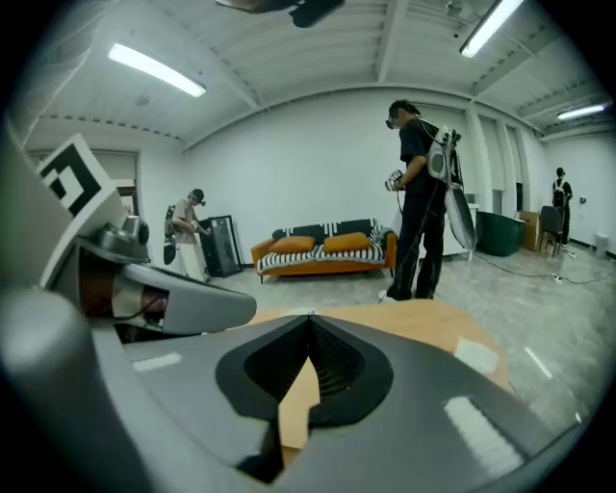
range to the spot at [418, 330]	0.36 m
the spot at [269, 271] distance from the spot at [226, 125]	2.61 m
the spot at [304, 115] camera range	1.74 m
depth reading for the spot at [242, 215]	2.32 m
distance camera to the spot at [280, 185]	2.08 m
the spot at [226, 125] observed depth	1.93 m
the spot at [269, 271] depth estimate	1.70 m
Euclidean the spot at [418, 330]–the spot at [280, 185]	2.22 m
